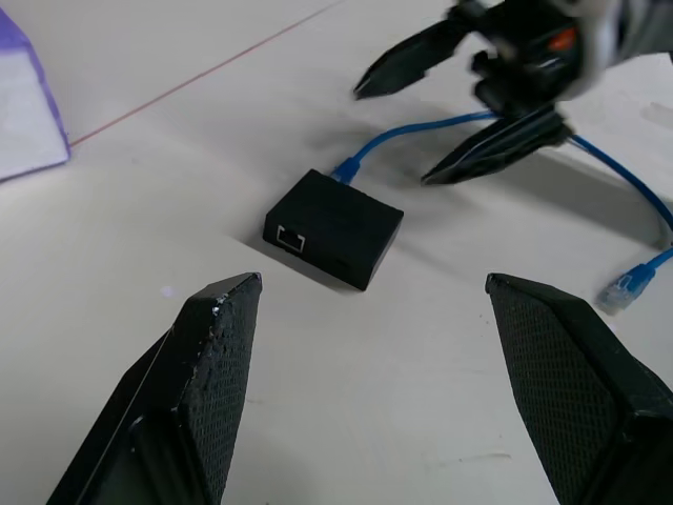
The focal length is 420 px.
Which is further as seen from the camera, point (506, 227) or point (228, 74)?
point (228, 74)

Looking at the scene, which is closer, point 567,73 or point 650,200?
point 567,73

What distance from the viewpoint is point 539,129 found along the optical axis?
0.689ft

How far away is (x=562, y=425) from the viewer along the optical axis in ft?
0.234

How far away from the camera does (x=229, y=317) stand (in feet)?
0.258

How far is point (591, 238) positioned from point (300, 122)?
0.197 metres

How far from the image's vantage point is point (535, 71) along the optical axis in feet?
0.651

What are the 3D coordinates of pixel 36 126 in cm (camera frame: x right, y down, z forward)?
(-13.8, -5.9, 18.7)

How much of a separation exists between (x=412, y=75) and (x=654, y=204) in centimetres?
20.2

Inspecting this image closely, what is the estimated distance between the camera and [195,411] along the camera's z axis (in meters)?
0.062

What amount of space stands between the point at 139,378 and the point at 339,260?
128 mm

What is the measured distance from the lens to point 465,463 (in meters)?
0.145

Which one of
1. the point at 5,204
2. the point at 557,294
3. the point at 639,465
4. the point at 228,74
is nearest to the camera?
the point at 639,465

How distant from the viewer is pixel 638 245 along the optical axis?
0.260m

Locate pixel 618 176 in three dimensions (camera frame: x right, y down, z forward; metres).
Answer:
(0.213, -0.059, 0.310)

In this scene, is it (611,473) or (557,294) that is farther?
(557,294)

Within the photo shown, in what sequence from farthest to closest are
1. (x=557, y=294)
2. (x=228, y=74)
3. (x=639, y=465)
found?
1. (x=228, y=74)
2. (x=557, y=294)
3. (x=639, y=465)

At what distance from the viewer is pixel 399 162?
26.0 centimetres

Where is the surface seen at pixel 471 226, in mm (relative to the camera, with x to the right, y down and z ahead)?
(76, -16, 233)

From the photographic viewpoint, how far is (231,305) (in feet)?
0.265

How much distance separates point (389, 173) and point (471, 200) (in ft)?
0.171

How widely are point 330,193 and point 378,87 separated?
8.5 cm

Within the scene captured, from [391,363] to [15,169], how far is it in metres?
0.193
